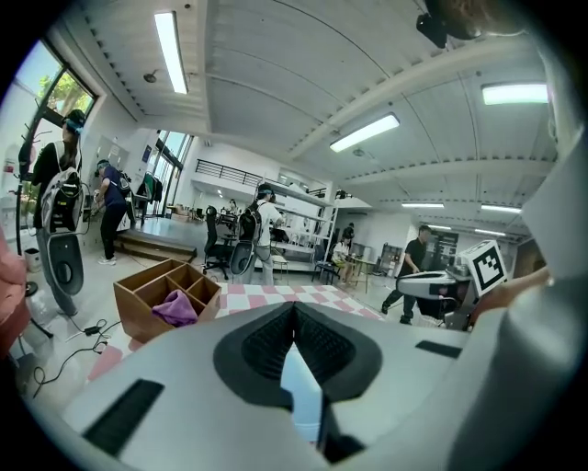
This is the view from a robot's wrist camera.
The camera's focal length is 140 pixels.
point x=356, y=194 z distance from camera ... 444 centimeters
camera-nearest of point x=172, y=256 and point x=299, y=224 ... point x=172, y=256
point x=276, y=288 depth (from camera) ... 57 centimeters
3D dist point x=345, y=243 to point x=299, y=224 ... 163 centimeters
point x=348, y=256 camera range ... 326 centimeters
